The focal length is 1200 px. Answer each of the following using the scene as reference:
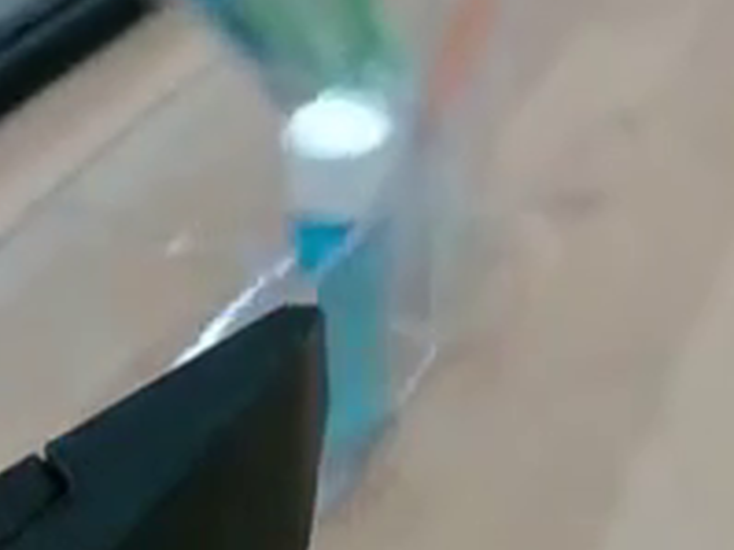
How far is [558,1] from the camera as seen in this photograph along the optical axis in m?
0.49

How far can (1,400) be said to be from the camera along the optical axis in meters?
0.34

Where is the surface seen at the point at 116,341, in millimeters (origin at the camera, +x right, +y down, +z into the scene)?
(-70, 18, 353)

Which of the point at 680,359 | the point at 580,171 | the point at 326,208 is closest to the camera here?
the point at 326,208

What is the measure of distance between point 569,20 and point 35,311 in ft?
0.79

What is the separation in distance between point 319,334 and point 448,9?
0.18m

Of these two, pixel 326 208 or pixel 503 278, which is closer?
pixel 326 208

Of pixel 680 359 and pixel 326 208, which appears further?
pixel 680 359

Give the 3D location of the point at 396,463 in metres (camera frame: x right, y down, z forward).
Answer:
(0.009, 0.048, 0.319)

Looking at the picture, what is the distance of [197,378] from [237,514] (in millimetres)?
11

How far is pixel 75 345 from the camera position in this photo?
1.156ft

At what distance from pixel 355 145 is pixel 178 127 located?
0.18 meters

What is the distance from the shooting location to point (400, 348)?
1.129 feet

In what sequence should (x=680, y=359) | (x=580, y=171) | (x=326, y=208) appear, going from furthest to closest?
(x=580, y=171) > (x=680, y=359) > (x=326, y=208)

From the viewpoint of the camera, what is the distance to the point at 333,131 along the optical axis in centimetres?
26.5

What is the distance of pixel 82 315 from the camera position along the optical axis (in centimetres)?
36.1

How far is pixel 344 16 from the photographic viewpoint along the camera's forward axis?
0.30 m

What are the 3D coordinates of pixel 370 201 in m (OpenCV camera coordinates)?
(0.001, -0.017, 0.269)

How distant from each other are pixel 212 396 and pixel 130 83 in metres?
0.38

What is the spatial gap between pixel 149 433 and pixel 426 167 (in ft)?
0.73

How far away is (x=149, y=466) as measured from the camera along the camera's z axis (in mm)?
77

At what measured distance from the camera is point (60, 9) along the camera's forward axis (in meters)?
0.46
